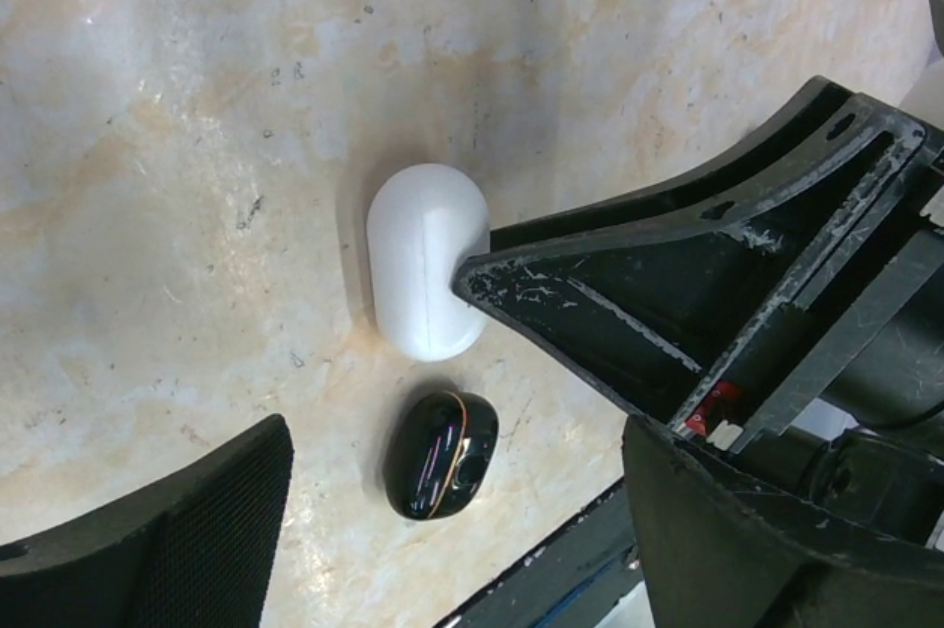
remaining gripper advance to the glossy black rounded charging case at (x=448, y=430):
2 in
